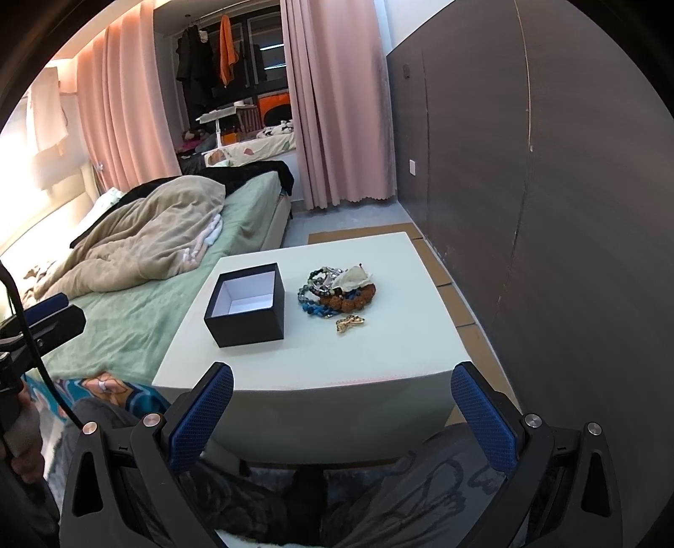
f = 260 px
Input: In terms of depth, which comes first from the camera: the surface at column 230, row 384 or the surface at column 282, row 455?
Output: surface at column 230, row 384
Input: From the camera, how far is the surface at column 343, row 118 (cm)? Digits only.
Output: 148.3
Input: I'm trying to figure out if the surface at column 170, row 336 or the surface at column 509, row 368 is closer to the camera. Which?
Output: surface at column 170, row 336
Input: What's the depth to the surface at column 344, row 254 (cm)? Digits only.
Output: 51.9
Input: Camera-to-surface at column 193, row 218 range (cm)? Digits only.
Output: 72.7
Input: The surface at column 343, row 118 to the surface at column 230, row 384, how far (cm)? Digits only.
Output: 183.1
